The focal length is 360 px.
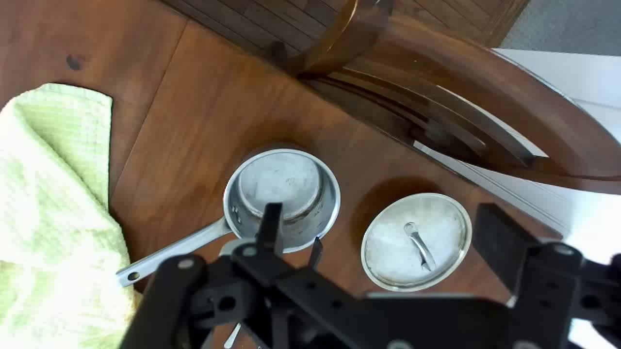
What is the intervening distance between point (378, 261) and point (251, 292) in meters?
0.516

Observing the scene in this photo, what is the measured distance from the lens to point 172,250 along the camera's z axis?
1.496 feet

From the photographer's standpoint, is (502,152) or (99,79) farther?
(502,152)

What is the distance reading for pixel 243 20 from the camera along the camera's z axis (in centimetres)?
118.9

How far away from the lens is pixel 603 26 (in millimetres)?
1505

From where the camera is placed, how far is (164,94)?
1.538 ft

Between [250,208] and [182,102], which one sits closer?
[182,102]

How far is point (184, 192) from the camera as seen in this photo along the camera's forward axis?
1.722 feet

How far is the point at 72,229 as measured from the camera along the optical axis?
1.654ft

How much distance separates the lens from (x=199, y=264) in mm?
108

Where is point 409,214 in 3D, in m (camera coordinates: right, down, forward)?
(0.156, 0.061, 0.574)

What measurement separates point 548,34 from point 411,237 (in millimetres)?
1423

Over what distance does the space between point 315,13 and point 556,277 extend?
4.168 ft

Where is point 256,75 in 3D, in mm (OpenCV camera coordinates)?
(-75, -136, 478)

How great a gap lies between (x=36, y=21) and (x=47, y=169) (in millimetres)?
183

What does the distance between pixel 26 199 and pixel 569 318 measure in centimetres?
59.0

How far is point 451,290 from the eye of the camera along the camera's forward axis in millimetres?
690

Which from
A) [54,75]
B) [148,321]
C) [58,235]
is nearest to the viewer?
[148,321]

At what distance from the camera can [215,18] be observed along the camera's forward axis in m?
1.171

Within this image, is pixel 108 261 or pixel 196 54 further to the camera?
pixel 108 261

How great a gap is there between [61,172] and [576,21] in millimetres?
1872

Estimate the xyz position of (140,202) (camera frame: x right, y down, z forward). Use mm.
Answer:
(-251, 38, 520)

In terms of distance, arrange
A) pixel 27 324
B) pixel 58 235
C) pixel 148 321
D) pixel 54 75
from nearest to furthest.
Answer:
pixel 148 321 < pixel 54 75 < pixel 58 235 < pixel 27 324
